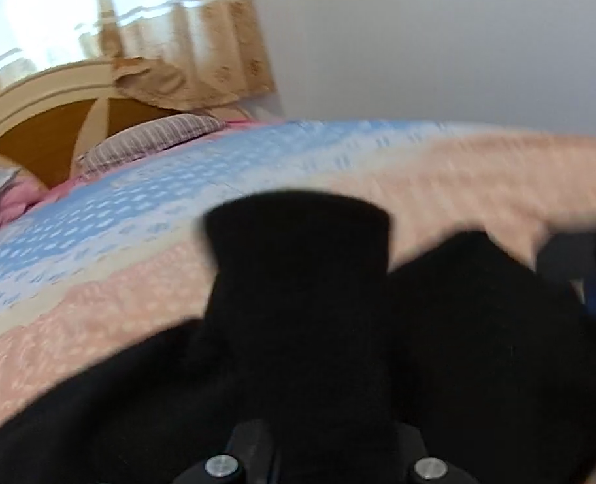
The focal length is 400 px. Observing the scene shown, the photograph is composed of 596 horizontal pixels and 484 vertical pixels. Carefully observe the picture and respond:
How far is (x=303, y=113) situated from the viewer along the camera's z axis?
2.046 metres

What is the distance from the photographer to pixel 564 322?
144 millimetres

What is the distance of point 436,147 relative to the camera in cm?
52.6

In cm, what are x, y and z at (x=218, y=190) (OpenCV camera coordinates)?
(-11.6, -7.7, 57.4)

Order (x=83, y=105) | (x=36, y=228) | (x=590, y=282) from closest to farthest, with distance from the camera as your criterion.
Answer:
(x=590, y=282) → (x=36, y=228) → (x=83, y=105)

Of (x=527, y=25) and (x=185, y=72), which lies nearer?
(x=527, y=25)

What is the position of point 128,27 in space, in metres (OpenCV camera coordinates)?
(-0.781, -1.001, 1.519)

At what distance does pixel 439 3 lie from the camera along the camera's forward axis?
1.249 m

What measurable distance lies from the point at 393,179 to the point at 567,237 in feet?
1.137

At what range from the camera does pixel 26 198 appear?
3.791 feet

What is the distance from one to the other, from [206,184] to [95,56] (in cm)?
136.4

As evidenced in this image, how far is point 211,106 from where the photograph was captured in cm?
175.7

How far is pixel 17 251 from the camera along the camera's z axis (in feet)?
2.106

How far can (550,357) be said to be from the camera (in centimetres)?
12.9

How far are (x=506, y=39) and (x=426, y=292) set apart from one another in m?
1.365

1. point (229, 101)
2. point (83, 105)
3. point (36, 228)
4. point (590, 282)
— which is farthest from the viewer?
point (229, 101)

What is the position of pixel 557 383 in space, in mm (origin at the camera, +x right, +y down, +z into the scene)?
(96, 50, 117)

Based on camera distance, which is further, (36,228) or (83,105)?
(83,105)

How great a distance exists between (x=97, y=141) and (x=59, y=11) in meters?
0.676

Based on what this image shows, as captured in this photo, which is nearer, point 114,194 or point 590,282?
point 590,282

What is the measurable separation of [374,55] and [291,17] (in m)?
0.546

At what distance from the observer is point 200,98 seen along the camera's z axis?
171.5cm

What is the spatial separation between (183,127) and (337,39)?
85.9 cm
